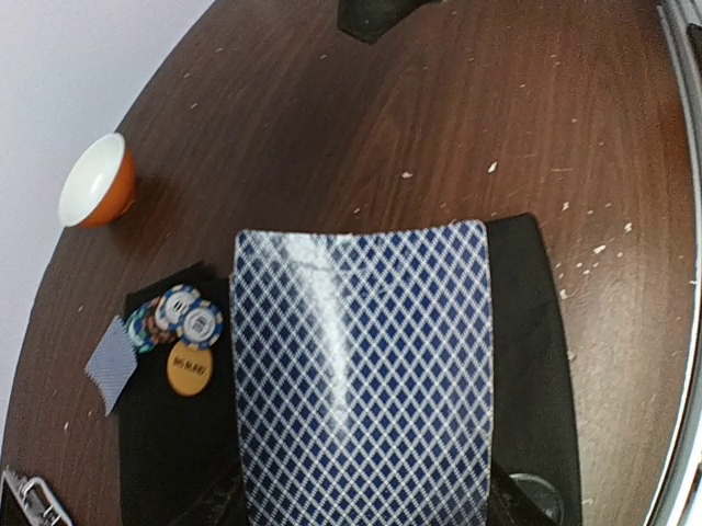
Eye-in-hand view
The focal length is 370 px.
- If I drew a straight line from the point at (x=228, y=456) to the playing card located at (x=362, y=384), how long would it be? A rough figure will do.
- 226 mm
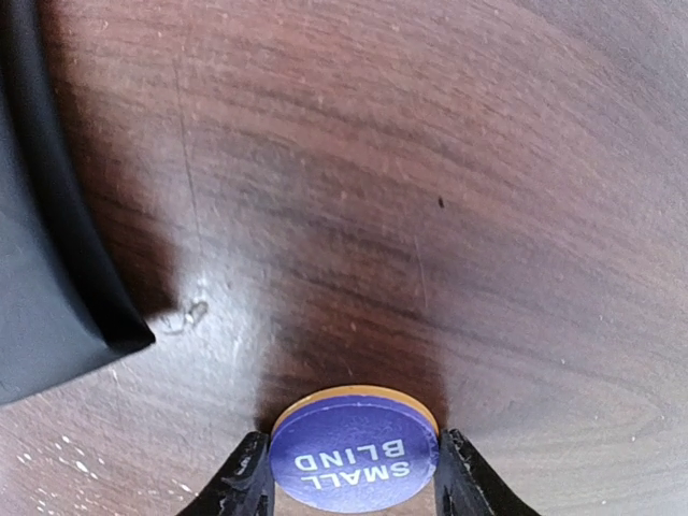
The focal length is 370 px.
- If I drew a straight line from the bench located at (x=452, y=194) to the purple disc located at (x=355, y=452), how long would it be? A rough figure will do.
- 67 mm
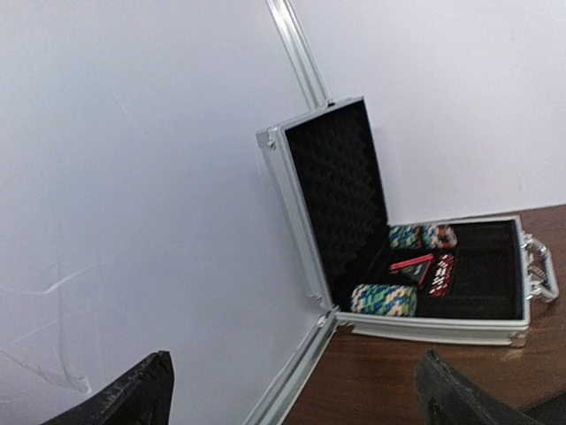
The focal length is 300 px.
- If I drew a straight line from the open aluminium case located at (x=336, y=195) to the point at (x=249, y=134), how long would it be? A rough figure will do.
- 129 mm
